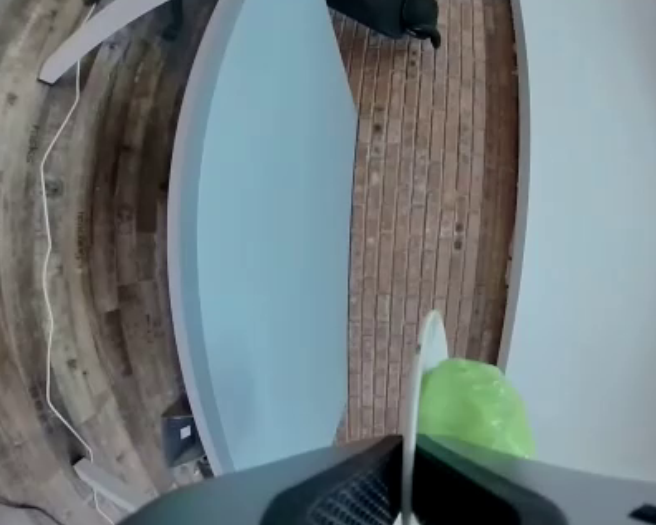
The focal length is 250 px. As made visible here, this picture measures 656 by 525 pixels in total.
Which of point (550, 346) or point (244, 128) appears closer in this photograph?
point (244, 128)

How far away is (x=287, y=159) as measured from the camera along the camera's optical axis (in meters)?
0.437

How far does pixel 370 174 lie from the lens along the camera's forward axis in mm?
986

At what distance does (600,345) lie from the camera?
1.994 feet

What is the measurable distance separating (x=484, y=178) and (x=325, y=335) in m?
0.857

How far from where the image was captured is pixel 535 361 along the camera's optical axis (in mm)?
701

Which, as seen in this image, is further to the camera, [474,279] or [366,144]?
[366,144]

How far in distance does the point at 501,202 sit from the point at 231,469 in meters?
1.140

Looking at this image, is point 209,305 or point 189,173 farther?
point 209,305

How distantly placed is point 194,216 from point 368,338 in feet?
2.903

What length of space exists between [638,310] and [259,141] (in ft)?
4.837

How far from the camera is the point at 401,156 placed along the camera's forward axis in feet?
3.139

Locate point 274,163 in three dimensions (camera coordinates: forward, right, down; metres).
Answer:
(0.393, -0.084, -0.150)

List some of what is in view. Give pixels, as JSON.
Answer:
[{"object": "plate", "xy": [419, 368]}, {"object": "cabbage", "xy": [474, 409]}]

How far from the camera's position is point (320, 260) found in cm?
65.5

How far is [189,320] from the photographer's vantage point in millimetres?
246

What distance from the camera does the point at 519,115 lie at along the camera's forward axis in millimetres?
799

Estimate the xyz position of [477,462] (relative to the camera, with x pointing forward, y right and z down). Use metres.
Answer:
(0.055, 0.046, 0.066)
